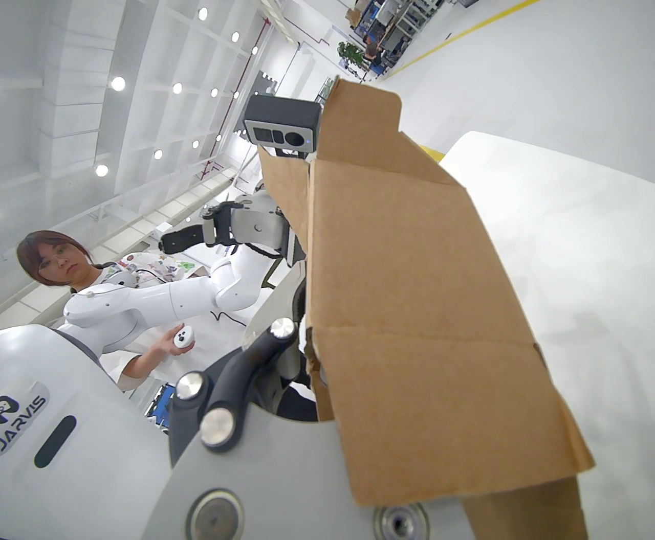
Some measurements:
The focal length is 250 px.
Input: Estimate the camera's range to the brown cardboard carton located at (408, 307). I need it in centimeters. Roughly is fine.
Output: Its depth is about 7 cm.
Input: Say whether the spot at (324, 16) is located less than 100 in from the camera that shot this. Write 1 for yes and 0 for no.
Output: 0
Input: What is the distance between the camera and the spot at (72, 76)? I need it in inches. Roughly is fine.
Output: Estimated at 131 in.
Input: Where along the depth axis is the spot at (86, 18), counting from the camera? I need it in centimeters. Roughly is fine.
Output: The depth is 301 cm.
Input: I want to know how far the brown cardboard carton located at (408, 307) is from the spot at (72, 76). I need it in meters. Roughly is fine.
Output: It comes to 5.78 m.
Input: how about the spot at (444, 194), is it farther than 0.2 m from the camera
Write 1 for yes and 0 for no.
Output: 0
